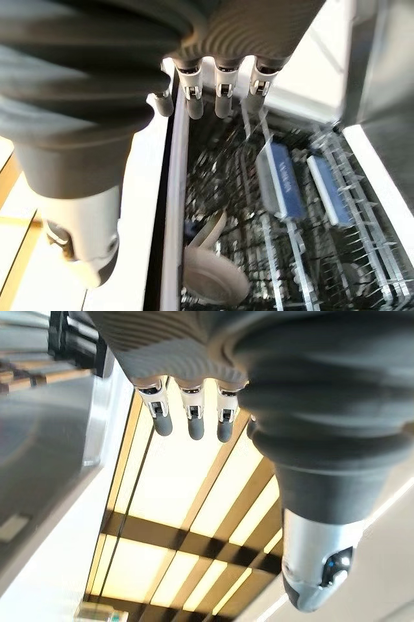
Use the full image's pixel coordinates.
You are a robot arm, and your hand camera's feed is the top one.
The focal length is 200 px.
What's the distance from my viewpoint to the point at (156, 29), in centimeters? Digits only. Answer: 5
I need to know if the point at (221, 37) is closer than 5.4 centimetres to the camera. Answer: no
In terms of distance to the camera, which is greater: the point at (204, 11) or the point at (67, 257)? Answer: point at (67, 257)
